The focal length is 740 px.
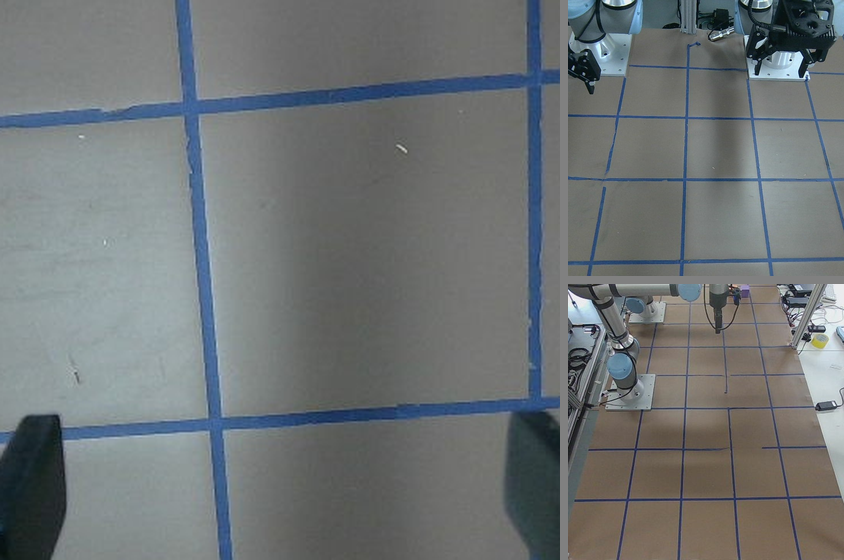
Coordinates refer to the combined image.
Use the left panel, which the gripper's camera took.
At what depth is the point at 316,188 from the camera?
0.532 meters

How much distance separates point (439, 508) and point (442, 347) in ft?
0.425

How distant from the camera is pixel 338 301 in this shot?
1.806 ft

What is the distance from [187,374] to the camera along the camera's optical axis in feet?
1.836

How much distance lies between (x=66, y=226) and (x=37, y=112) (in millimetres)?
84

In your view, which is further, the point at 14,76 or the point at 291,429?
the point at 291,429

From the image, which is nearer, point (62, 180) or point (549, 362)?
point (62, 180)

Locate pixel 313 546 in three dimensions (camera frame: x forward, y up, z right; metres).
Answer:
(0.593, -0.209, 0.025)

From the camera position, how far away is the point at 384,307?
0.552 m

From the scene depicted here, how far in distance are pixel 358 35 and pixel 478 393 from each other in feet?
0.911

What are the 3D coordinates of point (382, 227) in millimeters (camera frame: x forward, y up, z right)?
(539, 38, 74)

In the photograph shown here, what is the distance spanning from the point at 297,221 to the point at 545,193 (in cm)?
17.7

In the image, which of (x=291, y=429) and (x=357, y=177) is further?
(x=291, y=429)

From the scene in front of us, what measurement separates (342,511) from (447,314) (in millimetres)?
175

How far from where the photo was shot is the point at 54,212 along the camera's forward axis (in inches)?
20.87

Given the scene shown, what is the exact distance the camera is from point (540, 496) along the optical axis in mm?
132

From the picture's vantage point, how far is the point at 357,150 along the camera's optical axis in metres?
0.527

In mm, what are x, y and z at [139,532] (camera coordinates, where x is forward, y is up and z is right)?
(586, -199, -111)

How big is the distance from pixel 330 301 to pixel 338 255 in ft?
0.114

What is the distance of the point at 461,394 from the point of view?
1.867ft

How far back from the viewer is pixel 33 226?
1.745ft
